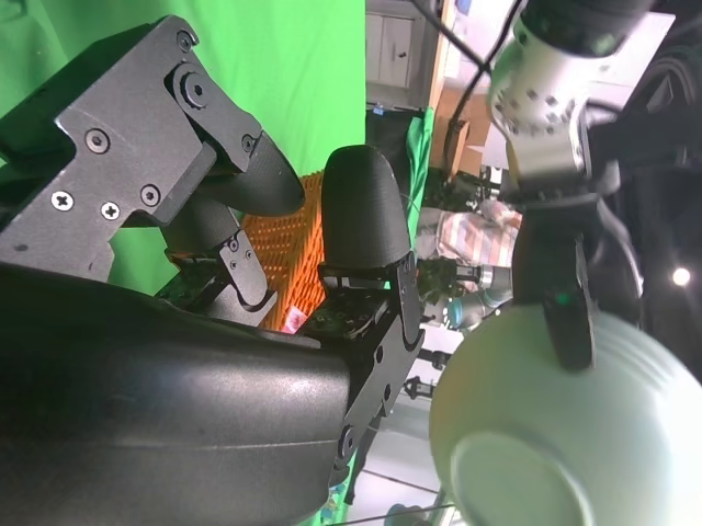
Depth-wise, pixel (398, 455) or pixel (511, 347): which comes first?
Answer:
pixel (511, 347)
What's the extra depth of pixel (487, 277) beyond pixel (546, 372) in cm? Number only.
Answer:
106.9
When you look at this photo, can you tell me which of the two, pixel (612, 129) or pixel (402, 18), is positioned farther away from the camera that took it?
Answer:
pixel (402, 18)
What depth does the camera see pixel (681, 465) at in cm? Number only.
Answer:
21.8
